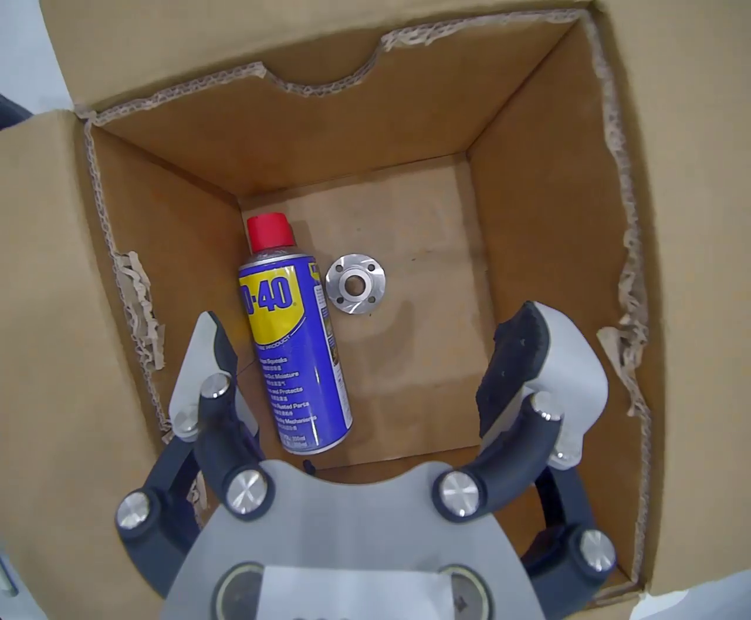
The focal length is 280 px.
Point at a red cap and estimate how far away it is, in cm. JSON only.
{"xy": [271, 232], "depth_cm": 21.8}
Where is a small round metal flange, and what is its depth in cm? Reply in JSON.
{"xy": [356, 283], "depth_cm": 26.2}
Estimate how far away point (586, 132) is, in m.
0.116
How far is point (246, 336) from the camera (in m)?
0.227
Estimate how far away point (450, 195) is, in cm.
25.1
